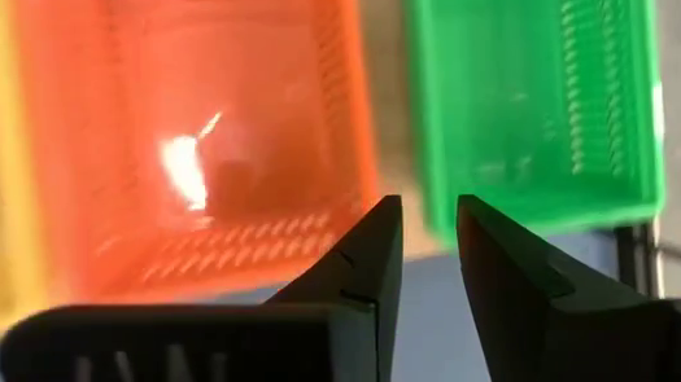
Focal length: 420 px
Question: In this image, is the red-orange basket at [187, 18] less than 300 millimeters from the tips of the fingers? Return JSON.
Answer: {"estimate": true}

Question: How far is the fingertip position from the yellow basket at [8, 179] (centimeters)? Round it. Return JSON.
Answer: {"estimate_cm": 15}

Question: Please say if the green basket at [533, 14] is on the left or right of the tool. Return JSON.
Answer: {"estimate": "right"}

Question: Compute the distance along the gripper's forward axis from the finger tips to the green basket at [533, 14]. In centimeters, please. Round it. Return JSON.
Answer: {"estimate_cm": 19}

